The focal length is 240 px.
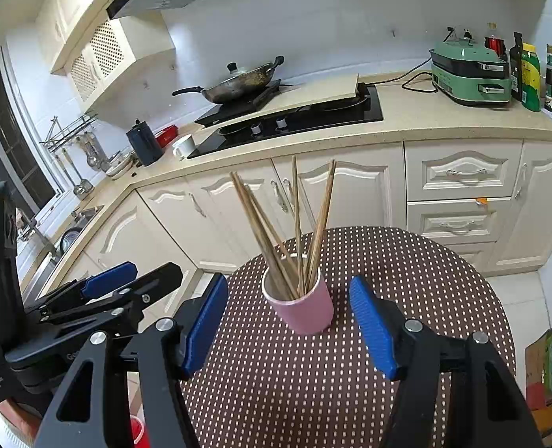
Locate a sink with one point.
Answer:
(72, 232)

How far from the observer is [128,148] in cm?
142.4

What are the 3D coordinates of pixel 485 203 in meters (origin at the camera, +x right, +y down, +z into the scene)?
(0.674, -0.060, 0.568)

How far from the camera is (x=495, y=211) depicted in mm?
569

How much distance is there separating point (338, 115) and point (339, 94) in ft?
0.249

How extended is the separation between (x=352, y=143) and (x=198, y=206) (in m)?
0.698

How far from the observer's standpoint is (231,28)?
88.9 cm

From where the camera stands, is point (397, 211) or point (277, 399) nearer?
point (277, 399)

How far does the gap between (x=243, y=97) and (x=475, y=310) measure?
944 millimetres

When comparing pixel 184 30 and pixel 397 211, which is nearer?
pixel 397 211

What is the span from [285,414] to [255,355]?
0.365ft

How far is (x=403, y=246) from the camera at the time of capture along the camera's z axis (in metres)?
0.396

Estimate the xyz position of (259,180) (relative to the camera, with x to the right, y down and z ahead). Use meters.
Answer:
(-0.057, -0.147, 0.814)

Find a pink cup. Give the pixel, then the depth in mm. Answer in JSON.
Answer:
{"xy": [302, 308], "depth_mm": 290}

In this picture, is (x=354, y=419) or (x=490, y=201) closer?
(x=354, y=419)

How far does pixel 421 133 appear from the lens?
51.2cm

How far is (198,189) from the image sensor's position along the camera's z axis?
94.3cm

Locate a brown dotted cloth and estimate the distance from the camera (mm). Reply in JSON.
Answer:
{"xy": [289, 393], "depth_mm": 284}

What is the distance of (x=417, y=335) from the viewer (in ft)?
0.223

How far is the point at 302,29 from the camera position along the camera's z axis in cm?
82.6
